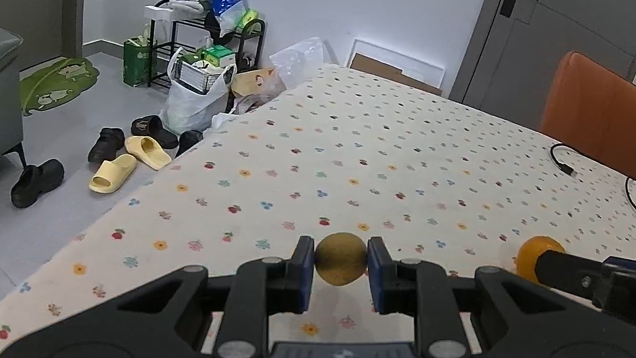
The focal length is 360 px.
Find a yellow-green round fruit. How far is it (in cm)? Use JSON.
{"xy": [339, 255], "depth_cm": 14.1}
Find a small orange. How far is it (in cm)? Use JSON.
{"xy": [535, 246], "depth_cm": 21.1}
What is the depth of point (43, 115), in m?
1.389
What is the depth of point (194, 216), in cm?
19.8
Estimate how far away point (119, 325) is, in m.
0.059
